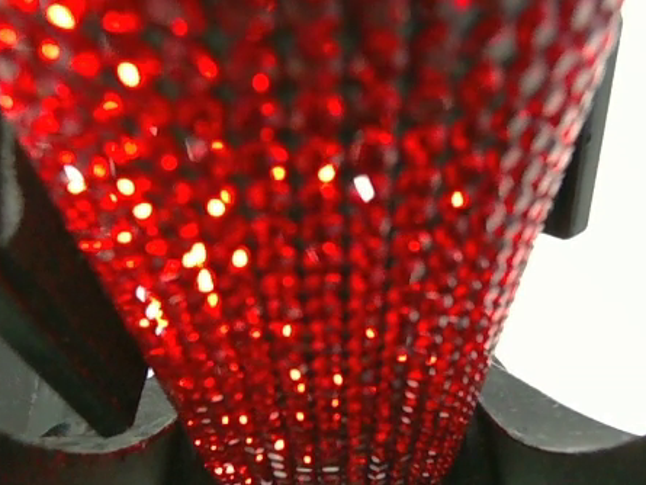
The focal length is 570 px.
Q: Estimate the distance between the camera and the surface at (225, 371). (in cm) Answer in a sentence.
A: It's roughly 6.4 cm from the lens.
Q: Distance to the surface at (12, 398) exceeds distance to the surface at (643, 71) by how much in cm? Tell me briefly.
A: Around 11.5 cm, I think.
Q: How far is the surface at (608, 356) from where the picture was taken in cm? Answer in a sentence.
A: It's roughly 28.3 cm from the lens.
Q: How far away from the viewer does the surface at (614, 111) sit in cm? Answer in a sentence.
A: The surface at (614, 111) sits about 31.8 cm away.
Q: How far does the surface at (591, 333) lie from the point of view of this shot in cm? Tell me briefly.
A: About 28.9 cm from the camera.
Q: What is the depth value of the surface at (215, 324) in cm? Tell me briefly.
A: Somewhere near 6.0 cm.
